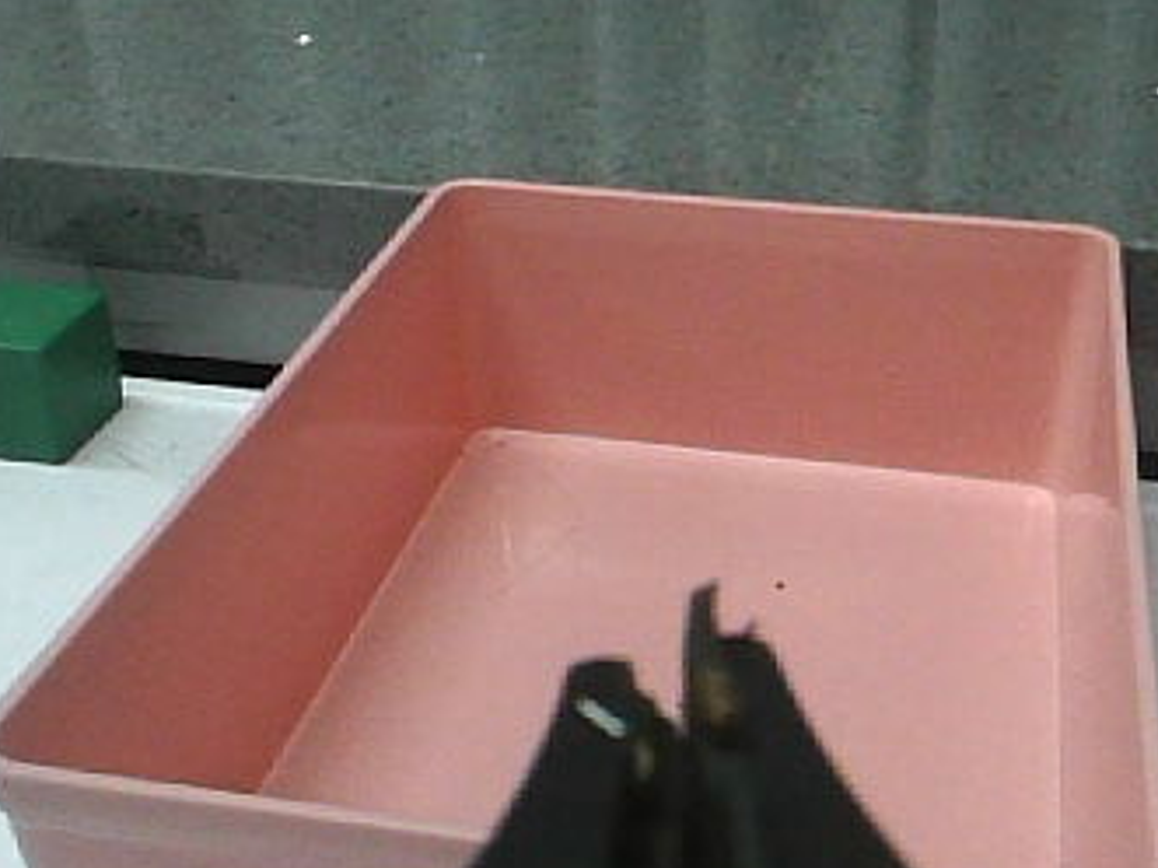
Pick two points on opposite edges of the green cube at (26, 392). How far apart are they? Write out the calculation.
Real size ≈ 7.1 cm
Opposite edges: (5, 281), (40, 460)
Size in the image = √((40 − 5)² + (460 − 281)²) = 182 px
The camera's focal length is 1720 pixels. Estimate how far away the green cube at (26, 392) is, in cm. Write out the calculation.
Distance = focal length × real size / size in the image = 1720 × 7.1 / 182 = 67.1 cm
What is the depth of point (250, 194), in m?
0.647
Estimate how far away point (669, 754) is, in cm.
9.9
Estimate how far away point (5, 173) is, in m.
0.666
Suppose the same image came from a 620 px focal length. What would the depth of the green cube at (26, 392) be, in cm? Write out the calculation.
Distance = focal length × real size / size in the image = 620 × 7.1 / 182 = 24.2 cm
